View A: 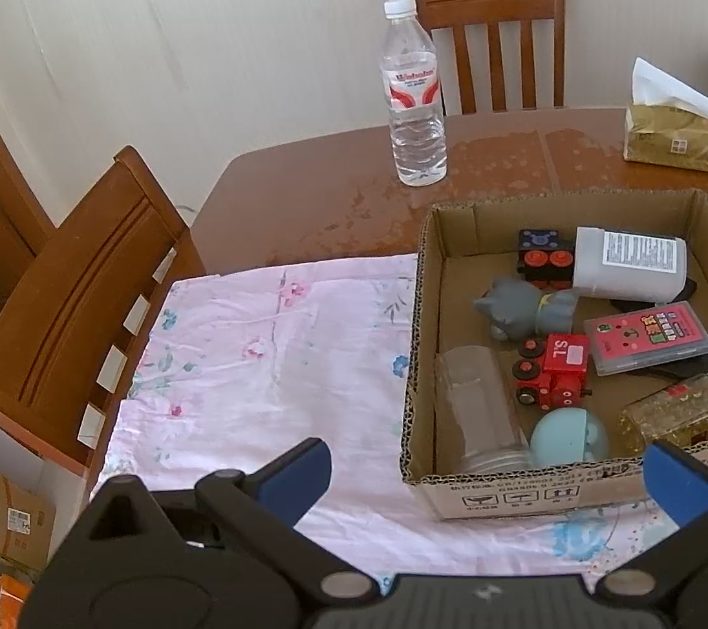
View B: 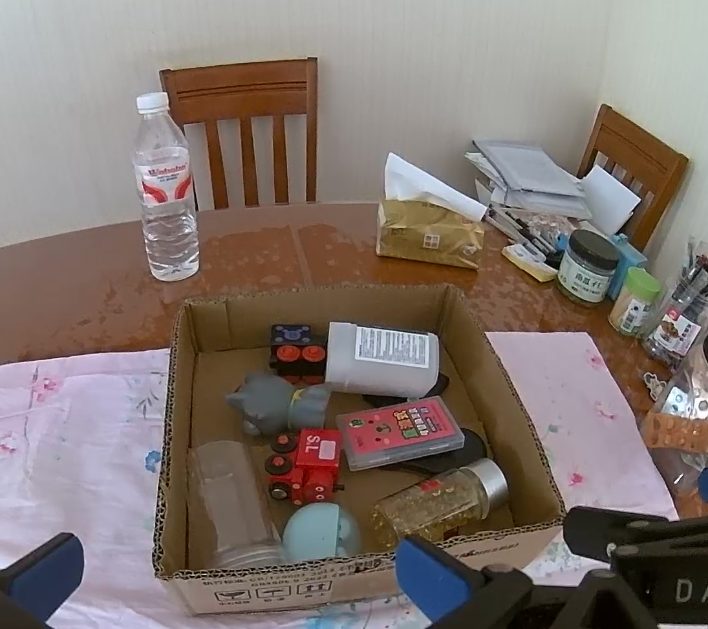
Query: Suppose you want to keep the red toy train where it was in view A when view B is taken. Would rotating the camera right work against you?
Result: yes
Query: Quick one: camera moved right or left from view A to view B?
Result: right
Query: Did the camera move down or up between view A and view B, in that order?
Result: up
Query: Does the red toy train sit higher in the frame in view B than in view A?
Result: no
